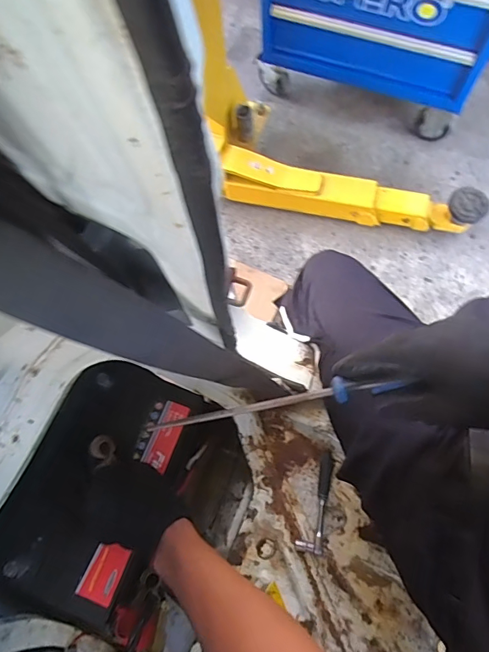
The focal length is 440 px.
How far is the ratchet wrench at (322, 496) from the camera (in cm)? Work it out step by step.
Edges: (324, 451), (311, 553)
True size across the line of sight ≈ 14.2 cm
Size in pixels = √((324 − 311)² + (553 − 451)²) = 103 px
Depth = focal length × true size ÷ size in pixels = 440 × 14.2 ÷ 103 = 60.7 cm
